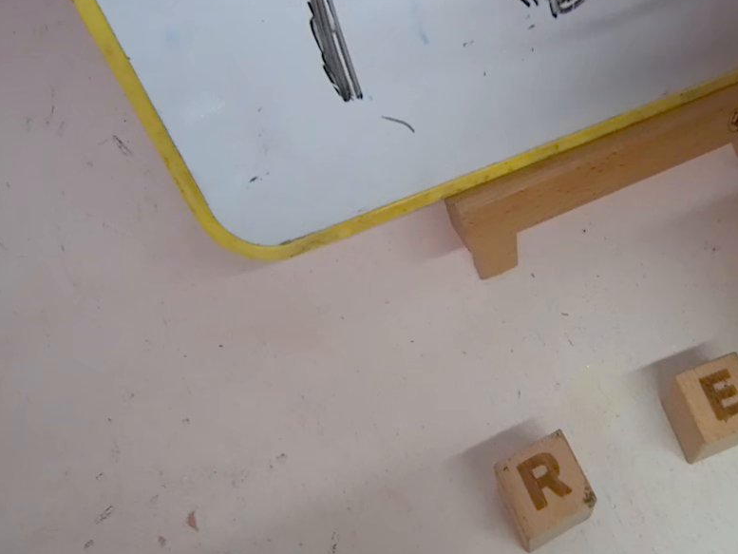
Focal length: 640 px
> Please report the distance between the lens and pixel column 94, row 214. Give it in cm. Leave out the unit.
36.9
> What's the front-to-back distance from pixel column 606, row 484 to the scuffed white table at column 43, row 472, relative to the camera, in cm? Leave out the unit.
5.9
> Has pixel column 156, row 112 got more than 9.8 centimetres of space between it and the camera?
yep
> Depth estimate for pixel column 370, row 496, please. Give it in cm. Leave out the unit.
26.7
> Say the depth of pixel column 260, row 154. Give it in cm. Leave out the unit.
25.4
